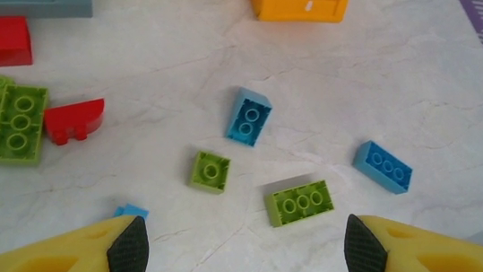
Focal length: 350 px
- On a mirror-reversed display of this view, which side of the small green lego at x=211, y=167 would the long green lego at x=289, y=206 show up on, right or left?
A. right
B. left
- B
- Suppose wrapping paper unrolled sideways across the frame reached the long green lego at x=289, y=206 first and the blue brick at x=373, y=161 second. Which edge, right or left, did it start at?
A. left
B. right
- A
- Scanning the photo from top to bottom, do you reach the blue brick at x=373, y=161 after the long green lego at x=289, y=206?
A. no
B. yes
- A
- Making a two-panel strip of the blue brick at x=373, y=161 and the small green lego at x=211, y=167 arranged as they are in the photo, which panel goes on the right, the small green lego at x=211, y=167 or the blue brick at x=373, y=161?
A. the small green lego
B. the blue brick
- B
